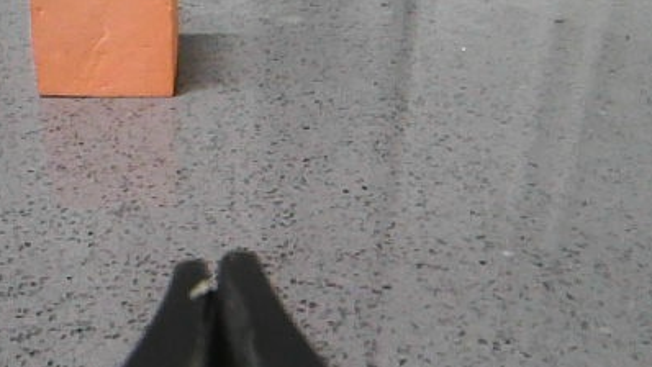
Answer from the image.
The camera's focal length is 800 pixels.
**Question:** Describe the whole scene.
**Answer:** An orange block sits on a shiny, speckled grey surface near the upper left, with a faint reflection below it. Dark, blurry gripper fingers reach in from the bottom edge. The rest of the surface is mostly empty, with soft vertical reflections across it.

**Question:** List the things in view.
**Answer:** An orange block, a speckled grey surface, dark gripper fingers

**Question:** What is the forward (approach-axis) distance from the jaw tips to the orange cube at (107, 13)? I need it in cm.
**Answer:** 24.0 cm

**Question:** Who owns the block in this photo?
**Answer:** The photo can't tell me that.

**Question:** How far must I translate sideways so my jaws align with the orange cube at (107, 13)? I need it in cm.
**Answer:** 5.0 cm to the left

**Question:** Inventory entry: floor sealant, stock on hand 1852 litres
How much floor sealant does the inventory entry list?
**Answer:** 1852 litres

